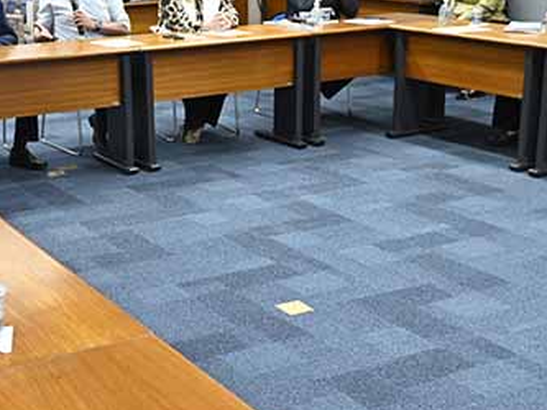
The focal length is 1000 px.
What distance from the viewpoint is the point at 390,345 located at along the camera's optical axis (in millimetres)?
3611

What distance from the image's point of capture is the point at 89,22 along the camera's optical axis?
6.33m

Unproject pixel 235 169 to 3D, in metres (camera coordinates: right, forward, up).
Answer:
(-0.23, 6.00, 0.21)

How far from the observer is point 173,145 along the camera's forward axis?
662 cm

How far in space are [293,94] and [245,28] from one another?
55cm

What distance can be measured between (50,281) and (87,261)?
215 cm

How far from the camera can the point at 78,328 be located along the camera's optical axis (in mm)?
2014

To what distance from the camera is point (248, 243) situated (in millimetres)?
4673

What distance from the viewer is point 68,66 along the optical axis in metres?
5.60

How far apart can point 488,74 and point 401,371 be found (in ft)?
10.5

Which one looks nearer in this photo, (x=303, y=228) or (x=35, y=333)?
(x=35, y=333)

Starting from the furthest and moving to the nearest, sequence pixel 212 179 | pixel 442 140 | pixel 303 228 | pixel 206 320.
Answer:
1. pixel 442 140
2. pixel 212 179
3. pixel 303 228
4. pixel 206 320

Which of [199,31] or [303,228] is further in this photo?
[199,31]

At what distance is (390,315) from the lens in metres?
3.87

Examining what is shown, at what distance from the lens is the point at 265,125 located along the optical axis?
7.22 meters

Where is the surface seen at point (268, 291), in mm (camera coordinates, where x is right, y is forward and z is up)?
(-23, 4089, -349)

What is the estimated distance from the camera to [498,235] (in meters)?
4.86

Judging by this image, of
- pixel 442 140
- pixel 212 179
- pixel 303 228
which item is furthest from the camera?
pixel 442 140

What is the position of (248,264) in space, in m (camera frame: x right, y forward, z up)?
(-0.11, 4.39, -0.26)

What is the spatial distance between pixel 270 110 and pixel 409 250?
3.30 m

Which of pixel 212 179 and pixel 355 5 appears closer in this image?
pixel 212 179

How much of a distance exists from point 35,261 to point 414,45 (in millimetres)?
4757

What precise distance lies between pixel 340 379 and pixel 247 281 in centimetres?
95
